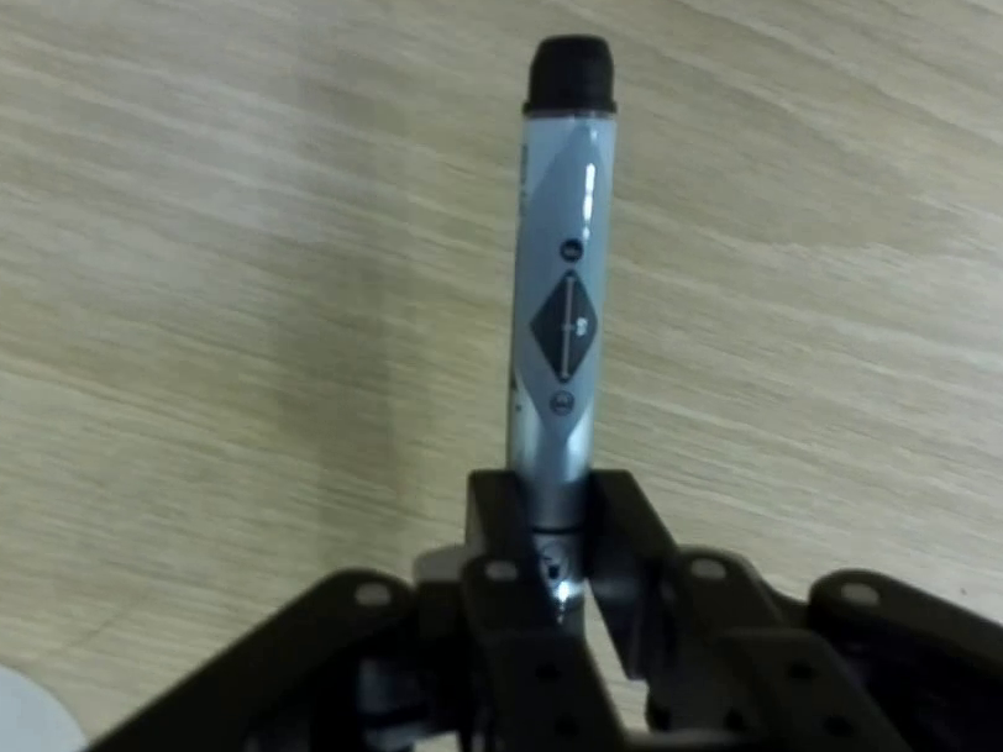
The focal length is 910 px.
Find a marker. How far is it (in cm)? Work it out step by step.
Pixel: (566, 153)
Edges: (513, 320), (600, 325)
Size in the image = sqrt((600 - 513)^2 + (325 - 320)^2) = 87 px
Physical size ≈ 1.5 cm
Distance = focal length * physical size / size in the image = 910 * 1.5 / 87 = 15.7 cm
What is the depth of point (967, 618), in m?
0.115
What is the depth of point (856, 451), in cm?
20.9
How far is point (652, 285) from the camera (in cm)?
19.9
